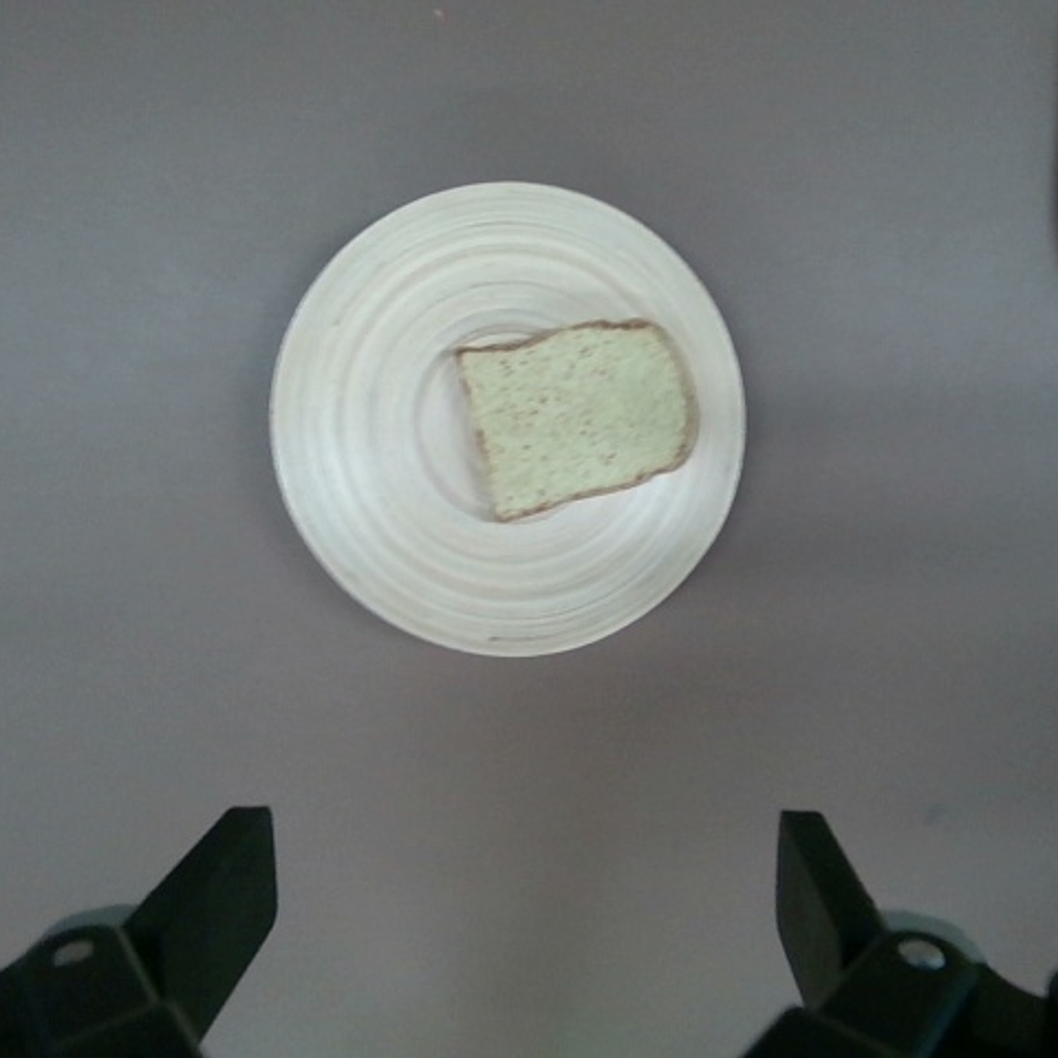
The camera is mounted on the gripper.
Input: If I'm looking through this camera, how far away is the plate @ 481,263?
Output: Roughly 21.7 inches.
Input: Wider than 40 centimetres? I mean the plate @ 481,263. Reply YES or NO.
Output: NO.
